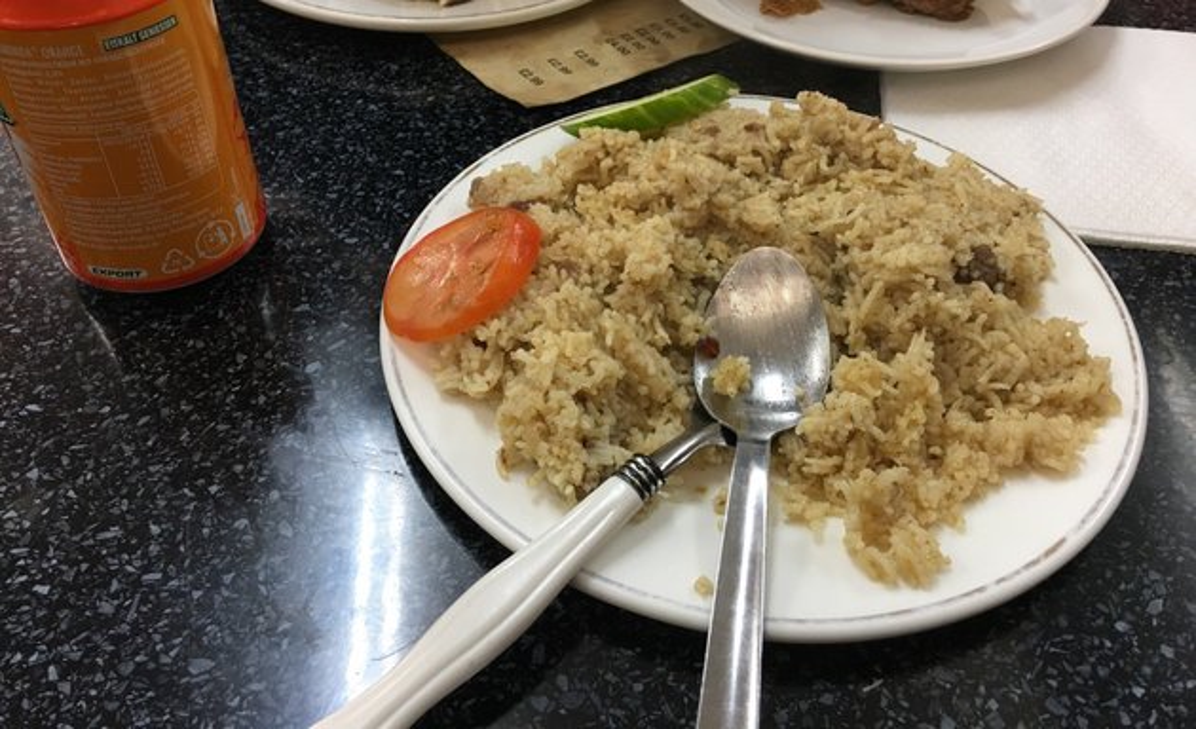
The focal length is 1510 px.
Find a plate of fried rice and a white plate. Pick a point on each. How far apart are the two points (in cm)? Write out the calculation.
Plate of fried rice: pixel (898, 418), depth: about 49.5 cm
White plate: pixel (796, 559), depth: about 46.9 cm
Gap in the image plane: about 5.7 cm
Depth gap = 49.5 - 46.9 = 2.6 cm
Straight-line distance = sqrt(gap in the image plane^2 + depth gap^2) = sqrt(5.7^2 + 2.6^2) = 6.3 cm
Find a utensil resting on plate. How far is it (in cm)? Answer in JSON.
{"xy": [517, 589], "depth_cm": 44.3}
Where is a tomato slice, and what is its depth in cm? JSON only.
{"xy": [460, 274], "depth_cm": 53.0}
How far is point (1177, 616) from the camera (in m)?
0.488
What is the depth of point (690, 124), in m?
0.607
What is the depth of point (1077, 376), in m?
0.513
